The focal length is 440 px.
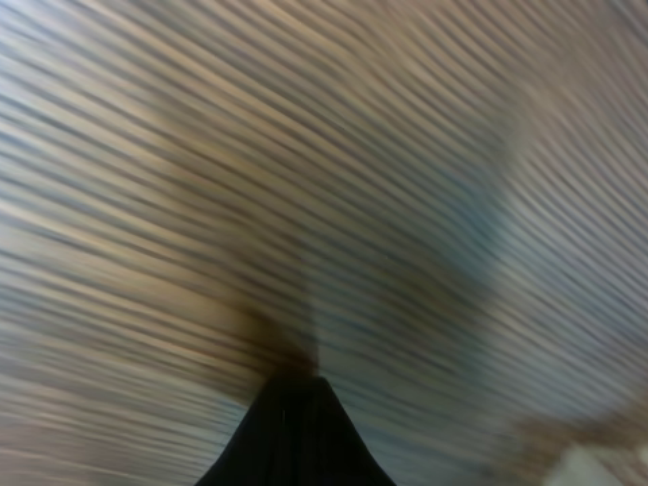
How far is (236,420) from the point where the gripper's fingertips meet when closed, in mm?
15

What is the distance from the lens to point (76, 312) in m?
0.078

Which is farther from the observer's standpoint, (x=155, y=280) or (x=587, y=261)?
(x=587, y=261)

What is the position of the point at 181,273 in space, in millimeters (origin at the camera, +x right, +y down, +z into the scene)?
(-27, 6, 82)

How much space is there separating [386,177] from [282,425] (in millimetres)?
50

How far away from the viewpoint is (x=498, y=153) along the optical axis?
93mm

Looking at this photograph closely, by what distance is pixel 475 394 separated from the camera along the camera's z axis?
0.117 m

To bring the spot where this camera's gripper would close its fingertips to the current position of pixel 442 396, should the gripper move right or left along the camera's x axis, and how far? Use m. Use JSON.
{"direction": "right", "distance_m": 0.036}

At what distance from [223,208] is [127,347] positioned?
3.4 cm

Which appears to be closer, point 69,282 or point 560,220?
point 69,282

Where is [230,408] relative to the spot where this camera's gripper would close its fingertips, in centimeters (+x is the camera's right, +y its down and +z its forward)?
(-1.5, 0.3, 0.1)

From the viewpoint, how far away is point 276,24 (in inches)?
2.83

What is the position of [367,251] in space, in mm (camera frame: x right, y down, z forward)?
(9, 2, 92)

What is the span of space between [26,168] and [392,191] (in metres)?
0.065

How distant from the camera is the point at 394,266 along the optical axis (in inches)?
3.75

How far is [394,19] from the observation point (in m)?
0.077

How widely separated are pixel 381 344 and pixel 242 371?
0.032m

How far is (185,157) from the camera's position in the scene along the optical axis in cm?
7.5

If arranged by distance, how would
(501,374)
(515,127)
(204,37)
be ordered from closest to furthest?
(204,37) → (515,127) → (501,374)

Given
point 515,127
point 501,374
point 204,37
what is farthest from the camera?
point 501,374

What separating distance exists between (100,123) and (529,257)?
95 millimetres

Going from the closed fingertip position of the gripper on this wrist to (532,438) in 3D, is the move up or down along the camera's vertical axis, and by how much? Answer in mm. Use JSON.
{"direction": "down", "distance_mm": 24}

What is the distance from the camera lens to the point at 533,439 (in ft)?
0.432

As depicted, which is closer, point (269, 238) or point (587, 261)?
point (269, 238)

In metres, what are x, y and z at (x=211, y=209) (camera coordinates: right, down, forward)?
(-0.021, -0.006, 0.079)

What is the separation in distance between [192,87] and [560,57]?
0.073 metres

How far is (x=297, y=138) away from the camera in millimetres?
79
